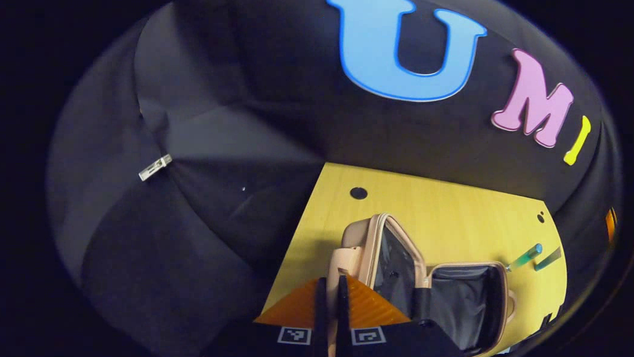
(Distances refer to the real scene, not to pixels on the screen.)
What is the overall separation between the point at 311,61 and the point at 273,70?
0.309ft

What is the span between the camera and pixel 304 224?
1.687ft

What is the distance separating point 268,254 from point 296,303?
0.556 metres

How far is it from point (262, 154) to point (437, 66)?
1.775 ft

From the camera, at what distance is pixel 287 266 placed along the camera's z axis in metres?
0.414

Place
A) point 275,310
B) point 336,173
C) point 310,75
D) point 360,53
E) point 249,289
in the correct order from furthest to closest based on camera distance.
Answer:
point 336,173 → point 249,289 → point 310,75 → point 360,53 → point 275,310

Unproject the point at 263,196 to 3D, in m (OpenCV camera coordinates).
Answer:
(-0.179, 0.066, 0.626)

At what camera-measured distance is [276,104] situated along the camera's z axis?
0.474 metres

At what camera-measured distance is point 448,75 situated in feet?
0.958

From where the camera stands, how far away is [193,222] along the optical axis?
45.2 centimetres

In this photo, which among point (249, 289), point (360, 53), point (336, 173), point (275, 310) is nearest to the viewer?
point (275, 310)

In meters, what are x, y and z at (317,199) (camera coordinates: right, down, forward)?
(0.001, 0.072, 0.583)

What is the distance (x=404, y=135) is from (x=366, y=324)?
517 millimetres

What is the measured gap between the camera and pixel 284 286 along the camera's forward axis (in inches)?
14.62

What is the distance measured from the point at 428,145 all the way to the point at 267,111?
470mm

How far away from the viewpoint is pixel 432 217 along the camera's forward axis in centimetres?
49.0

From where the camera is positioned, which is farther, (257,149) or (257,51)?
(257,149)

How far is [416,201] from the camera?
0.545m

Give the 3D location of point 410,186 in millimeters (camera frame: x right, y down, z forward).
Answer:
(314, 28, 593)

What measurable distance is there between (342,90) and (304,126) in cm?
17.0

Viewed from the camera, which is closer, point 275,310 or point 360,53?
point 275,310

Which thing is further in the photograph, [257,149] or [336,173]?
[336,173]

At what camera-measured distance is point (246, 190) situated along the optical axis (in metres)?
0.587
